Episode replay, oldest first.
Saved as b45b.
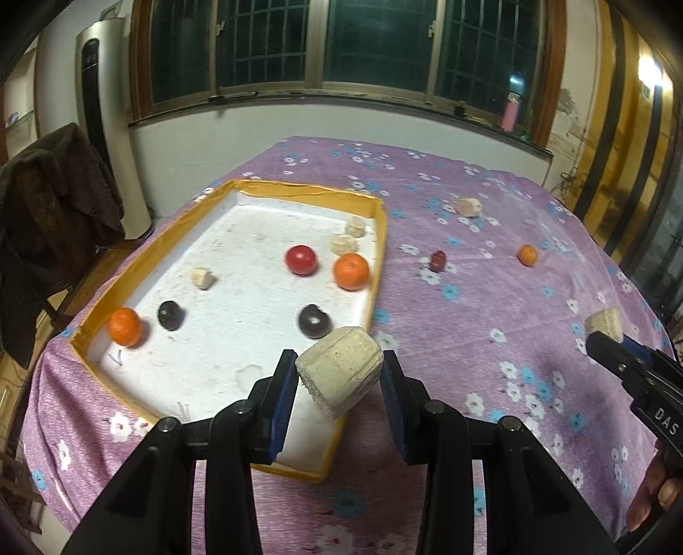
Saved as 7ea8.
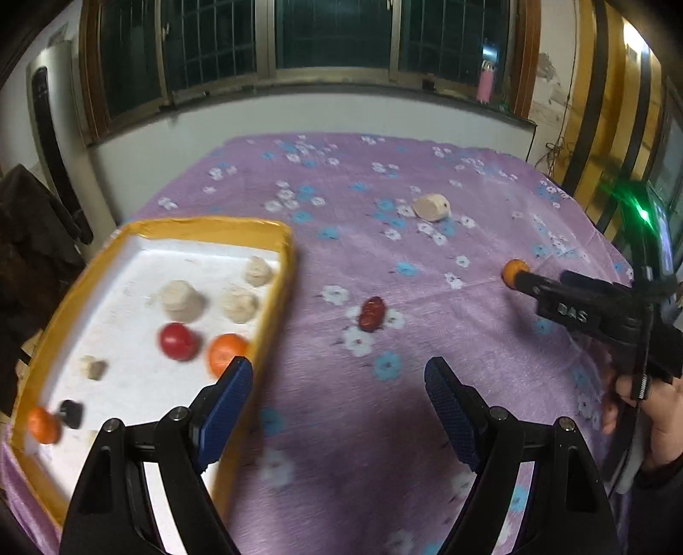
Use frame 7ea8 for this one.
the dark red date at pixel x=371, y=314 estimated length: 2.9 centimeters.
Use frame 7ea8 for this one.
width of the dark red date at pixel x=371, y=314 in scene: 2.0 centimeters.
